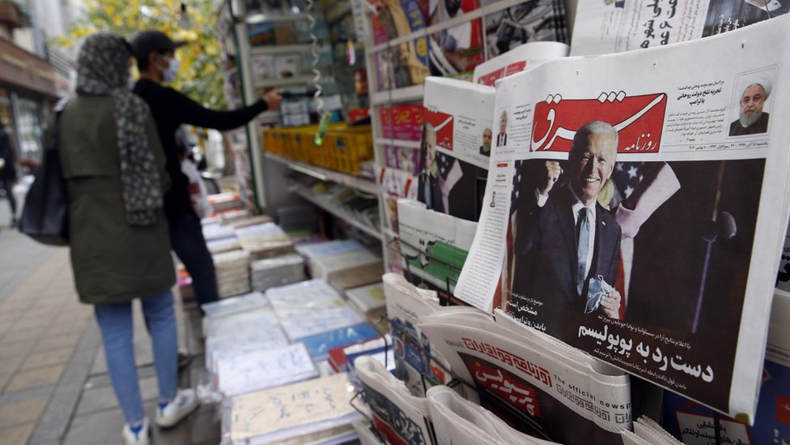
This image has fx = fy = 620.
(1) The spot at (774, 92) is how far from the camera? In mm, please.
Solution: 827 mm
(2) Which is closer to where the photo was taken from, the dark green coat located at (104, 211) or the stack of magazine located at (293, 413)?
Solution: The stack of magazine
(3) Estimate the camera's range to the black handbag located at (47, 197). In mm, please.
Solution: 2183 mm
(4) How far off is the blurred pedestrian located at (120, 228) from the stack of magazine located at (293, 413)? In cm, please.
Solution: 97.9 cm
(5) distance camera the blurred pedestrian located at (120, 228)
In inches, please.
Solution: 87.8 in
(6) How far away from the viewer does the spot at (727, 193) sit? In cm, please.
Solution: 85.5 cm
